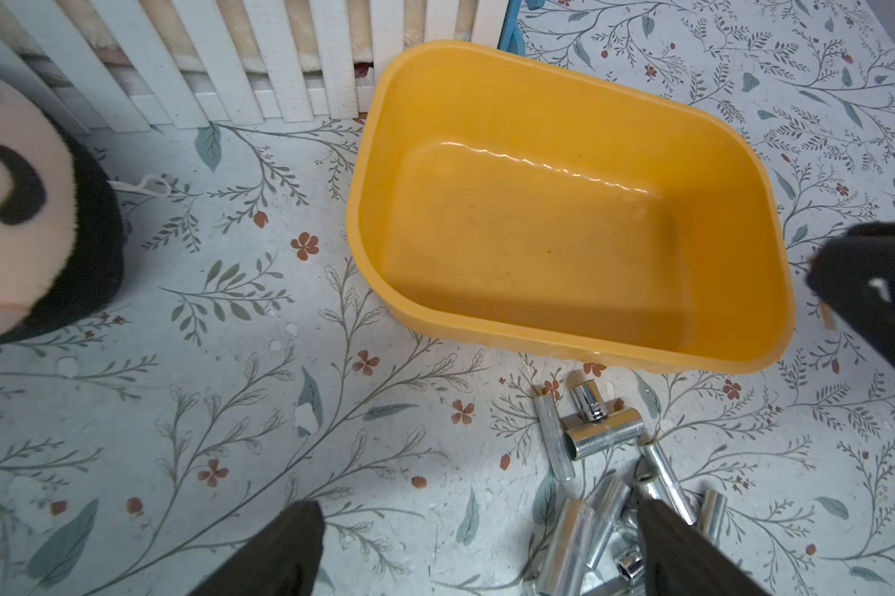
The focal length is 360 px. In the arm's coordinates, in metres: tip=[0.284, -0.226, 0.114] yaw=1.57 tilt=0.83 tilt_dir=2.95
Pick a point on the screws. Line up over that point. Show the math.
Screws: at (604, 514)
Spot straight below the gripper: (448, 485)
Gap right in the picture ≈ 0.088 m
Gap up in the picture ≈ -0.016 m
Picture right, in the arm's axes = (cos(yaw), sin(yaw)) = (cos(1.57), sin(1.57)) = (0.001, 1.000)
Picture up, in the arm's axes = (-sin(yaw), cos(yaw)) = (-1.000, 0.001)
Move = gap right × picture right + gap up × picture up = 0.088 × (0.001, 1.000) + (-0.016) × (-1.000, 0.001) = (0.016, 0.088) m
Goal = tip + move = (0.284, -0.226) + (0.016, 0.088) = (0.300, -0.138) m
Length of the move = √(0.016² + 0.088²) = 0.089 m
Lined up before the move (within 0.02 m)? 0.089 ≥ 0.02, so no
